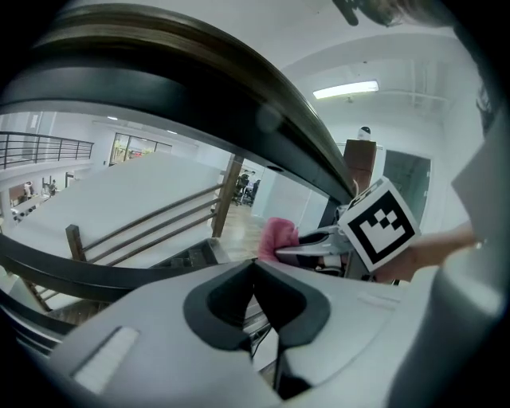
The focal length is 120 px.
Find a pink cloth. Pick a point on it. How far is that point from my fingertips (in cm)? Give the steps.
Where the fingertips would meet: at (260, 259), depth: about 11.0 cm
Pink cloth: at (279, 233), depth: about 18.6 cm
Forward = object depth - fingertip depth = 18.6 - 11.0 = 7.6 cm
Right of the fingertips: about 3.5 cm
Down from the fingertips: about -0.7 cm
Straight-line distance = sqrt(forward^2 + right^2 + down^2) = sqrt(7.6^2 + 3.5^2 + (-0.7)^2) = 8.4 cm
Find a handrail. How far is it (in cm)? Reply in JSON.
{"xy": [188, 198], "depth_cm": 126.7}
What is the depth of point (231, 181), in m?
1.420
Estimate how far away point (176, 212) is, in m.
1.246
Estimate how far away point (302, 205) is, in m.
2.511
